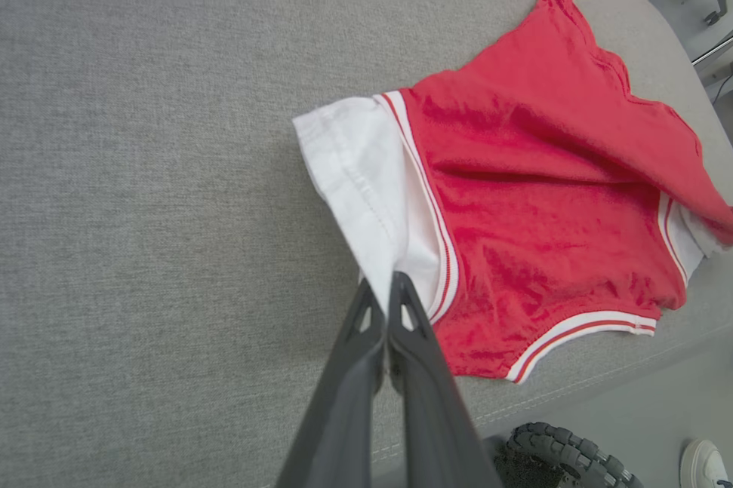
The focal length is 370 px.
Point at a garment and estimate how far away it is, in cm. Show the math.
Pixel: (512, 182)
Endpoints: (470, 61), (600, 330)
Size in pixels = sqrt((600 - 470)^2 + (330 - 61)^2) = 299 px
Physical size: about 21.8 cm
Depth = focal length * physical size / size in pixels = 370 * 21.8 / 299 = 27.0 cm
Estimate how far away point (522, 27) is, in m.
0.304
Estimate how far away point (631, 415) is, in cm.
75.4
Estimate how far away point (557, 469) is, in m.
0.462
